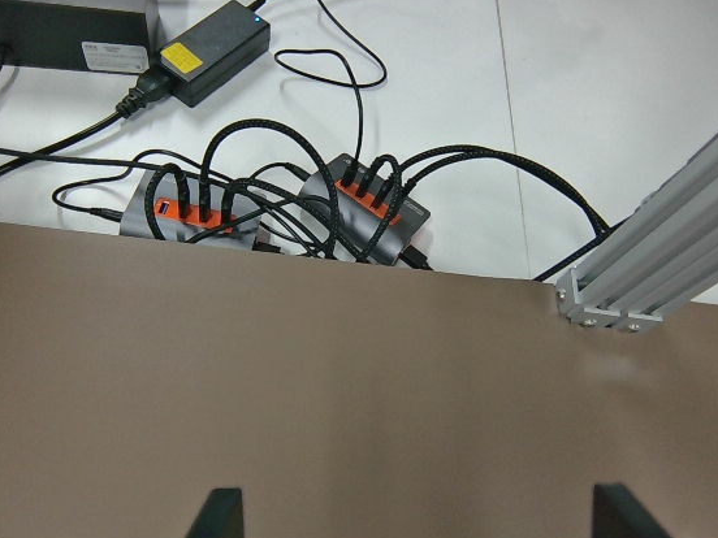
1. I'm trying to tell which is farther from the camera, point <557, 355> or the power adapter at <206, 56>.
The power adapter at <206, 56>.
2. From where this photo was taken, how far away is point <133, 74>? Round it.
52 cm.
3. Guess how far point <72, 351> is from the lens. Round it.
34 cm.
4. Compute the depth of point <423, 264> in camera coordinates. Round it.
48 cm.
5. Farther one, point <142, 143> or point <0, 536>?
Point <142, 143>.
6. Point <217, 177> — depth? Round it.
48 cm.
